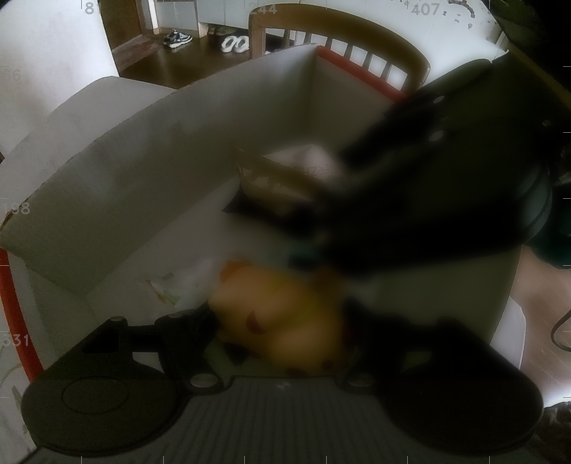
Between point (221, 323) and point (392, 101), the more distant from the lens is point (392, 101).
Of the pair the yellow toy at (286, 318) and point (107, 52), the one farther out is point (107, 52).
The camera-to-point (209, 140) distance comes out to 187 millimeters.
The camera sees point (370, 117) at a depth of 192 millimeters.
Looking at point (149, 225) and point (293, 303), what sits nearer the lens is point (293, 303).
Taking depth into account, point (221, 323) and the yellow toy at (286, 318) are 36 millimeters apart.
